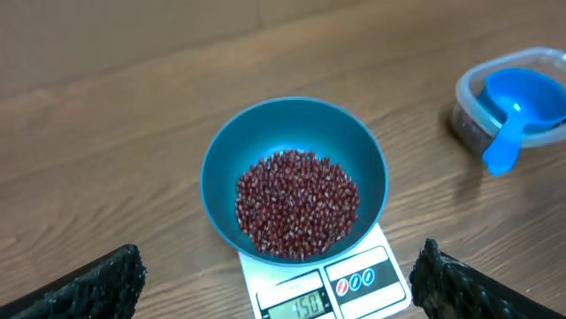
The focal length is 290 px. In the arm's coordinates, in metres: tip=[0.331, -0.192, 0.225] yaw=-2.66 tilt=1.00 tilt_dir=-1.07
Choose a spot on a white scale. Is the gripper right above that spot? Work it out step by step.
White scale: at (348, 288)
Going straight down, the gripper lands at: (286, 309)
Offset right in the picture ≈ 0.062 m
Offset up in the picture ≈ 0.019 m
Picture right, in the arm's axes = (cos(yaw), sin(yaw)) = (cos(-2.66), sin(-2.66)) = (-0.886, -0.463)
Picture up, in the arm's axes = (-sin(yaw), cos(yaw)) = (0.463, -0.886)
Move = offset right * picture right + offset up * picture up = 0.062 * (-0.886, -0.463) + 0.019 * (0.463, -0.886) = (-0.046, -0.046) m
Goal = tip + move = (0.331, -0.192) + (-0.046, -0.046) = (0.285, -0.238) m
Distance to move = sqrt((-0.046)^2 + (-0.046)^2) = 0.065 m
Lined up (within 0.02 m)? 0.065 >= 0.02, so no
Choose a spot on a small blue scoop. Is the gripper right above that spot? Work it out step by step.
Small blue scoop: at (527, 96)
Going straight down, the gripper lands at: (286, 309)
Offset right in the picture ≈ 0.302 m
Offset up in the picture ≈ 0.237 m
Picture right, in the arm's axes = (cos(yaw), sin(yaw)) = (cos(-2.66), sin(-2.66)) = (-0.886, -0.463)
Picture up, in the arm's axes = (-sin(yaw), cos(yaw)) = (0.463, -0.886)
Move = offset right * picture right + offset up * picture up = 0.302 * (-0.886, -0.463) + 0.237 * (0.463, -0.886) = (-0.158, -0.350) m
Goal = tip + move = (0.331, -0.192) + (-0.158, -0.350) = (0.173, -0.542) m
Distance to move = sqrt((-0.158)^2 + (-0.350)^2) = 0.384 m
Lined up (within 0.02 m)? 0.384 >= 0.02, so no
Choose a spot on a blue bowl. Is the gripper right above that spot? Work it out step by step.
Blue bowl: at (287, 123)
Going straight down, the gripper lands at: (286, 309)
Offset right in the picture ≈ 0.001 m
Offset up in the picture ≈ 0.181 m
Picture right, in the arm's axes = (cos(yaw), sin(yaw)) = (cos(-2.66), sin(-2.66)) = (-0.886, -0.463)
Picture up, in the arm's axes = (-sin(yaw), cos(yaw)) = (0.463, -0.886)
Move = offset right * picture right + offset up * picture up = 0.001 * (-0.886, -0.463) + 0.181 * (0.463, -0.886) = (0.083, -0.161) m
Goal = tip + move = (0.331, -0.192) + (0.083, -0.161) = (0.414, -0.353) m
Distance to move = sqrt(0.083^2 + (-0.161)^2) = 0.181 m
Lined up (within 0.02 m)? 0.181 >= 0.02, so no
